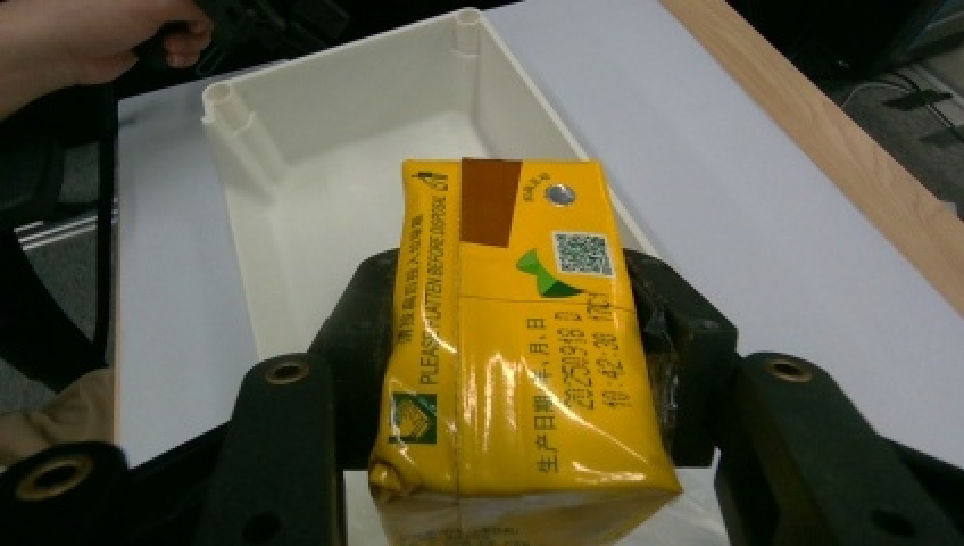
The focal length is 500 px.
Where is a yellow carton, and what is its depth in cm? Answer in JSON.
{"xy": [519, 460], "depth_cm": 6.9}
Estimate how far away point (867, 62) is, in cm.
129.5
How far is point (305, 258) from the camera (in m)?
0.340
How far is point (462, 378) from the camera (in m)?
0.075
